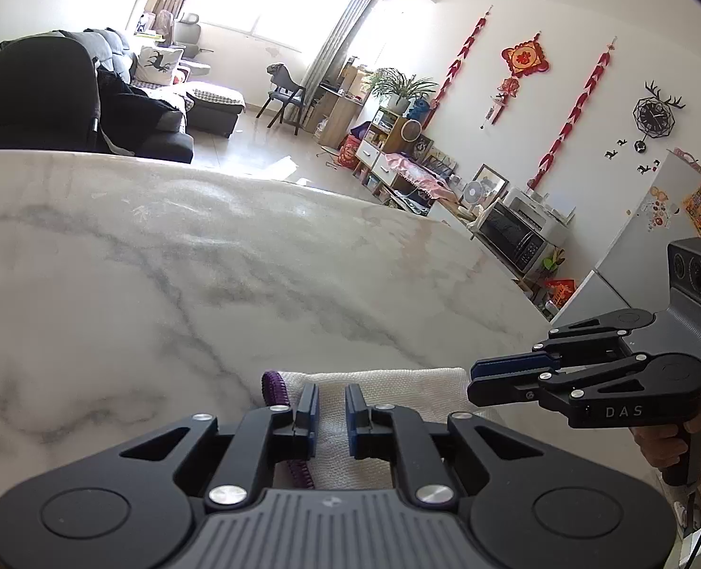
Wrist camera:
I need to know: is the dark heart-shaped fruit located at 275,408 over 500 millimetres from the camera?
dark heart-shaped fruit not found

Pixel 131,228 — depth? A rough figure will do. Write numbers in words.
two hundred sixteen millimetres

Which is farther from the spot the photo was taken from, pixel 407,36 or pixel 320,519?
pixel 407,36

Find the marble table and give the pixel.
151,265

